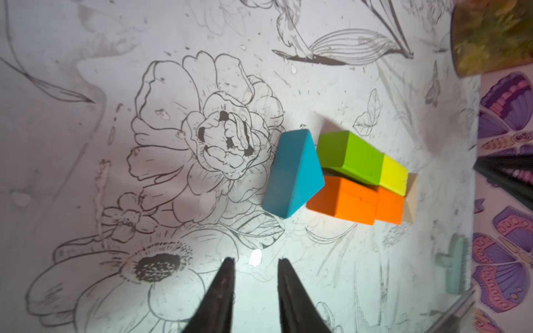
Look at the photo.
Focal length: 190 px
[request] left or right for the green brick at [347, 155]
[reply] Right
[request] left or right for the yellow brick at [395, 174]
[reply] Right
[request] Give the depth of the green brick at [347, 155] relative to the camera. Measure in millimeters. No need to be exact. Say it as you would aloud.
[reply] One hundred fifty millimetres
